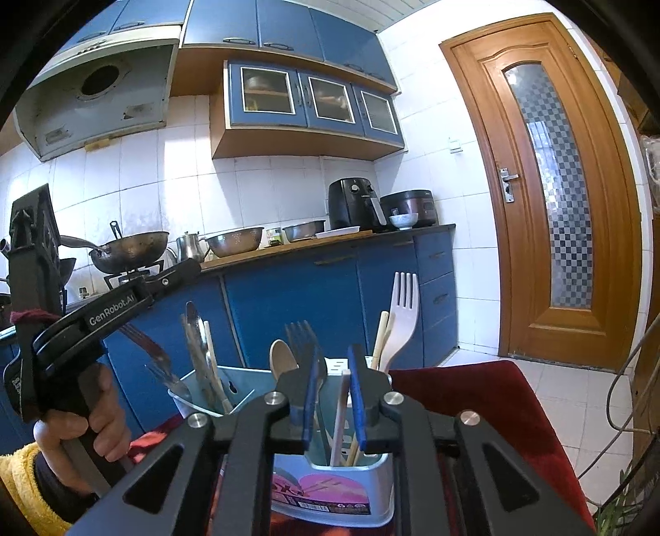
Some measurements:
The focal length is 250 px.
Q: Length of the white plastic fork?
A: About 5.6 cm
